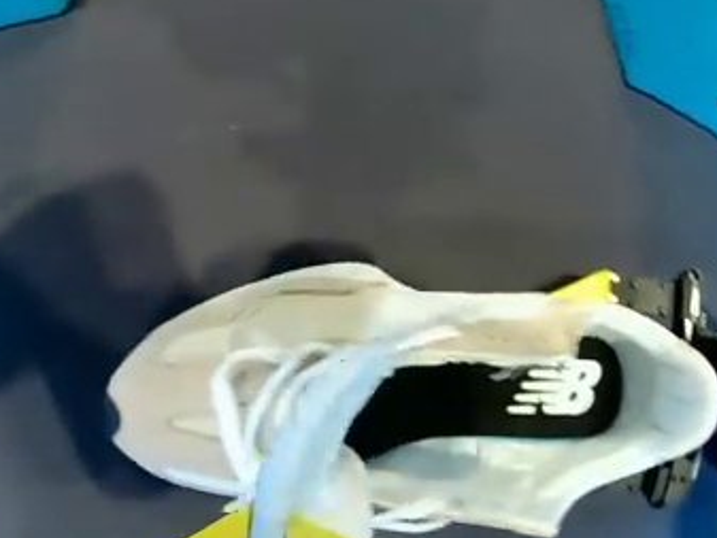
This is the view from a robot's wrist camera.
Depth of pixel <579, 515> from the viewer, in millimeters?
263 millimeters
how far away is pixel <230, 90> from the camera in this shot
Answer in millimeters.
238 millimeters
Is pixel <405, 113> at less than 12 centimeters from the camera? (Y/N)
N
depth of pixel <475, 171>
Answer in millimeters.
261 millimeters
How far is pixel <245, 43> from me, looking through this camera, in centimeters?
24.2 centimeters
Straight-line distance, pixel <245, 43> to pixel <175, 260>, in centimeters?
13.8 centimeters
